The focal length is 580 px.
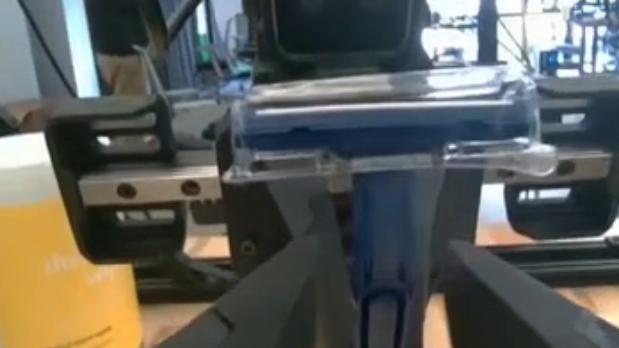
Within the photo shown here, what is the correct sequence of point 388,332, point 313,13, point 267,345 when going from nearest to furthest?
point 267,345 → point 388,332 → point 313,13

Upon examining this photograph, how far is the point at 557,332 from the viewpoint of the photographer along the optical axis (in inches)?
2.67

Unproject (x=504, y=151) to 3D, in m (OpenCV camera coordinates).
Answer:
(0.028, -0.003, 0.080)

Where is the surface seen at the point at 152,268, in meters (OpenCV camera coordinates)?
(-0.167, 0.101, 0.630)

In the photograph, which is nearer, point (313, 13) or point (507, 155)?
point (507, 155)

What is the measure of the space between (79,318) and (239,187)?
28.7cm

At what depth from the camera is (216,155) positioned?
0.18 m

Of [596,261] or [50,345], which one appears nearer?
[50,345]

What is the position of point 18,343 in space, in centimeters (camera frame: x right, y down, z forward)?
(-19.6, 11.5, 40.1)

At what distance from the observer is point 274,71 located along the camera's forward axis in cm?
19.7

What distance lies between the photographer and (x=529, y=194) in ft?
0.68

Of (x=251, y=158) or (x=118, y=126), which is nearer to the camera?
(x=251, y=158)

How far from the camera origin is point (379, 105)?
0.08 metres

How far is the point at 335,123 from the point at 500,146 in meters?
0.02

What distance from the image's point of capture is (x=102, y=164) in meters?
0.19

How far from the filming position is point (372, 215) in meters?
0.10

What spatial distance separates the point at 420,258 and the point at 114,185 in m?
0.12

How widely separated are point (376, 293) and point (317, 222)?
0.157 feet

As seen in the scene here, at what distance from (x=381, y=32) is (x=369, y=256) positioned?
112 millimetres

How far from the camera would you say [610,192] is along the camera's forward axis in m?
0.20

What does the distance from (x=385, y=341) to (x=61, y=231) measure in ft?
1.09

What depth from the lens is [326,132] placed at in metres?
0.08

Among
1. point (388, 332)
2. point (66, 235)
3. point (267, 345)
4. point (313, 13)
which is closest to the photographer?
point (267, 345)
